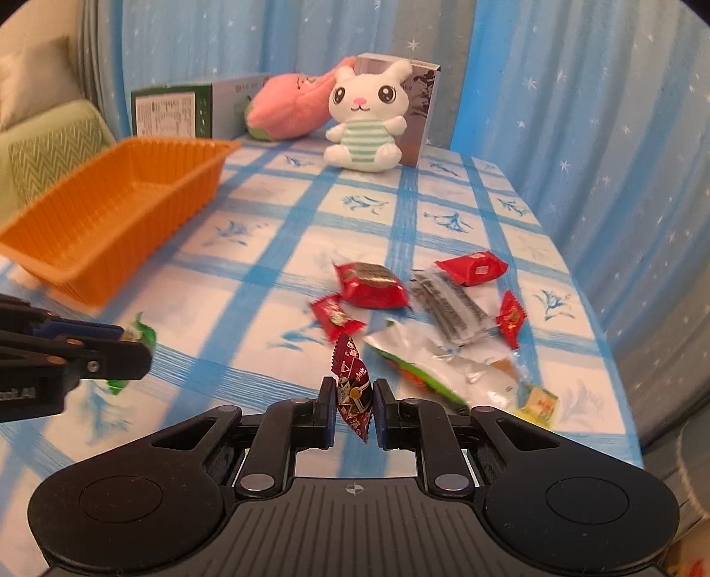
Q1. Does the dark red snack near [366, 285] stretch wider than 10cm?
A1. no

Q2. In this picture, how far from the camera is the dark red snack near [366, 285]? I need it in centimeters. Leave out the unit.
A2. 25.6

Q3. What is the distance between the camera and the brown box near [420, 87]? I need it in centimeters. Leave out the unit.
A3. 44.0

